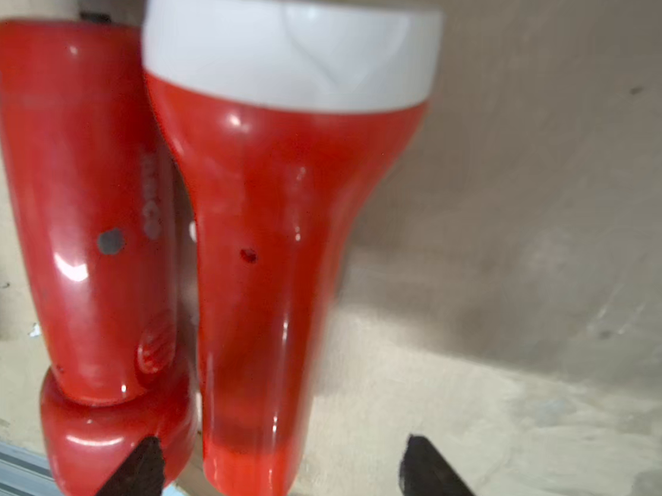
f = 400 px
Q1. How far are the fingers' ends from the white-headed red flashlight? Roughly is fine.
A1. approximately 6 centimeters

